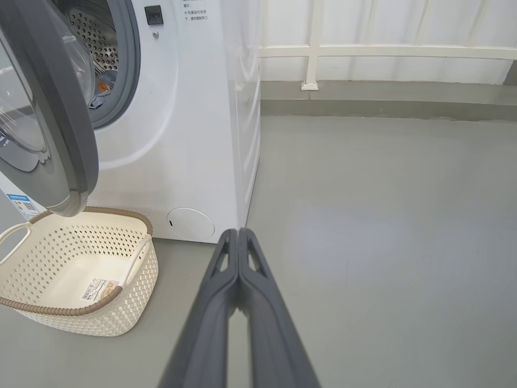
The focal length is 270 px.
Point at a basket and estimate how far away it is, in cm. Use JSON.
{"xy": [46, 311], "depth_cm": 37.2}
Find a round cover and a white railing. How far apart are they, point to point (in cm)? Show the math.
Round cover: at (191, 223), depth ≈ 55.8 cm
White railing: at (402, 52), depth ≈ 100.3 cm
Gap across the image ≈ 95.2 cm
Depth gap = 100.3 - 55.8 = 44.5 cm
Distance = sqrt(gap across the image^2 + depth gap^2) = sqrt(95.2^2 + 44.5^2) = 105.1 cm
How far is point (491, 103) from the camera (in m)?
0.998
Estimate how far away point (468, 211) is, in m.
0.633
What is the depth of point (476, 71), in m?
1.073
